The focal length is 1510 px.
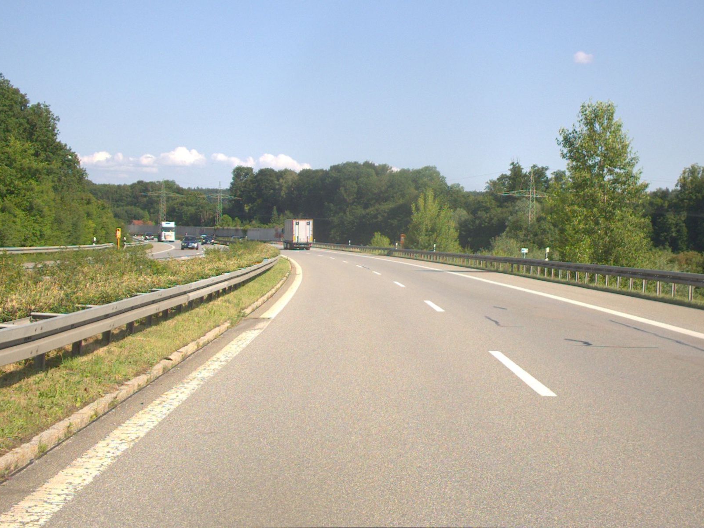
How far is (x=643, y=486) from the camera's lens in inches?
367

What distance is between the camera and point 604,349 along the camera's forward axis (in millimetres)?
20776

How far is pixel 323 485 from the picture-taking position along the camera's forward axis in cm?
916

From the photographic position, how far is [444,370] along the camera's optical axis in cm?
1720

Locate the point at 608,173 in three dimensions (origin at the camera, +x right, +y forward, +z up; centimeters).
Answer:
(1184, 6954, 418)

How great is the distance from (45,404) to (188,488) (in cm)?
326

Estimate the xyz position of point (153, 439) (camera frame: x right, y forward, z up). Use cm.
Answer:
(-148, 1127, -130)

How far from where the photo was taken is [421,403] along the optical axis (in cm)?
1388

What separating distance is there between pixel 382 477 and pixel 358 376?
6934 mm

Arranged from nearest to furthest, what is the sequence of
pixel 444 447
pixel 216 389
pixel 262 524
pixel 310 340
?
1. pixel 262 524
2. pixel 444 447
3. pixel 216 389
4. pixel 310 340

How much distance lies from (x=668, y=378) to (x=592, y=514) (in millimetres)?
8403

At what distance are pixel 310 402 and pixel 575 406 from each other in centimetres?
242

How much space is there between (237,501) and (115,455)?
2.13m

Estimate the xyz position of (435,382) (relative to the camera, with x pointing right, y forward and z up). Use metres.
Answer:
(0.89, 15.88, -1.24)

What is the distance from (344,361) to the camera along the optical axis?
18397 millimetres

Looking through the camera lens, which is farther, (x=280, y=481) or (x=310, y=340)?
(x=310, y=340)

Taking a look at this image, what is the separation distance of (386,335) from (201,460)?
42.9 ft

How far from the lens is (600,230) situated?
227ft

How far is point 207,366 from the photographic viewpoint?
17623mm

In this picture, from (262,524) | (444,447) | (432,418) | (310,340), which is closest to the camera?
(262,524)

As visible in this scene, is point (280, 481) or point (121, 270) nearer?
point (280, 481)

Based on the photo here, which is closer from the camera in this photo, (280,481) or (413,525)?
(413,525)

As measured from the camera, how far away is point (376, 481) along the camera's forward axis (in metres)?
9.38
